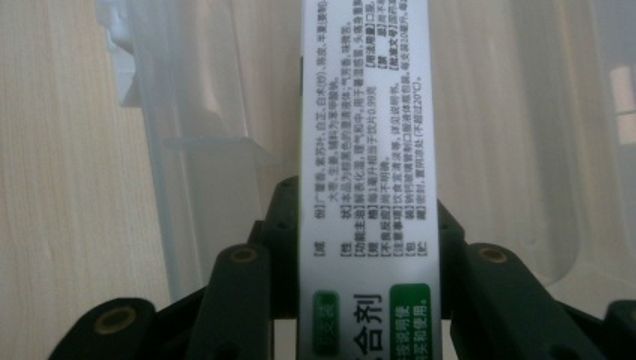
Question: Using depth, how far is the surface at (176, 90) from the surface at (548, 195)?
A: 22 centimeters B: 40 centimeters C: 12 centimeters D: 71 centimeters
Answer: A: 22 centimeters

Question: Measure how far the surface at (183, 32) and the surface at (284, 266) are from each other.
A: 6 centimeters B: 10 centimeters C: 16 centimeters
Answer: C: 16 centimeters

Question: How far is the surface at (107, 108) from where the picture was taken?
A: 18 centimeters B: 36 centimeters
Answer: A: 18 centimeters

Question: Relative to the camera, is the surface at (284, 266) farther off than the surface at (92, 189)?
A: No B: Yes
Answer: A: No

